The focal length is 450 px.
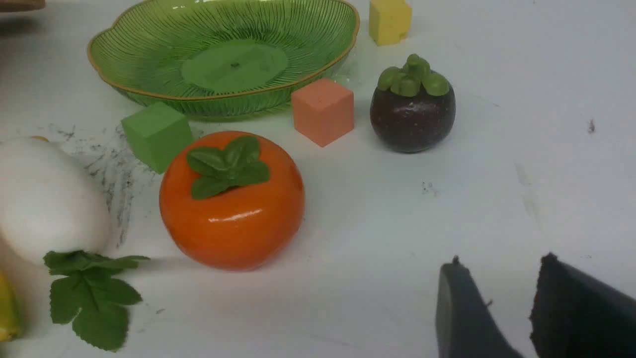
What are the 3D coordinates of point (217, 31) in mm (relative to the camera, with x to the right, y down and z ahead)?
(-121, -172, 498)

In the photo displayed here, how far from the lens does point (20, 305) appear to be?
0.26 metres

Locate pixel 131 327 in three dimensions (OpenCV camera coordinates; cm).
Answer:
(-10.5, 7.6, 24.3)

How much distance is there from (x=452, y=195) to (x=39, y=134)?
1.119 feet

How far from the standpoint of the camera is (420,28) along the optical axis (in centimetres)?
50.4

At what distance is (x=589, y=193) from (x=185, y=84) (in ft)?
1.14

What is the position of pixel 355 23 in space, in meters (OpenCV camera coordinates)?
(0.026, -0.154, 0.426)

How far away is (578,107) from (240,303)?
313 mm

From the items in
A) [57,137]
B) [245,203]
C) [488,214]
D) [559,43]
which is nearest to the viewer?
[245,203]

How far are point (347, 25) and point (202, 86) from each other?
0.15 meters

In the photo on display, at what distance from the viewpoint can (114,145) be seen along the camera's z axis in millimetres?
366

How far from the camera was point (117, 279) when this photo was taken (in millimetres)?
261

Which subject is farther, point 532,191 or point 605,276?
point 532,191

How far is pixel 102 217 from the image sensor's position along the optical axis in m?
0.27

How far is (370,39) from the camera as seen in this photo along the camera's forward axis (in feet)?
1.61

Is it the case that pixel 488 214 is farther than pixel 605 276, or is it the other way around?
pixel 488 214

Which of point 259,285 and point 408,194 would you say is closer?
point 259,285

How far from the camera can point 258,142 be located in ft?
0.86

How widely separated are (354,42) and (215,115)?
0.14 meters

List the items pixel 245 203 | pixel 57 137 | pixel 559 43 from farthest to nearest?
pixel 559 43 → pixel 57 137 → pixel 245 203

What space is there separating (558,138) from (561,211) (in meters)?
0.08

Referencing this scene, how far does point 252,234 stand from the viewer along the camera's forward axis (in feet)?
0.76

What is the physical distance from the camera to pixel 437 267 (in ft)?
0.86
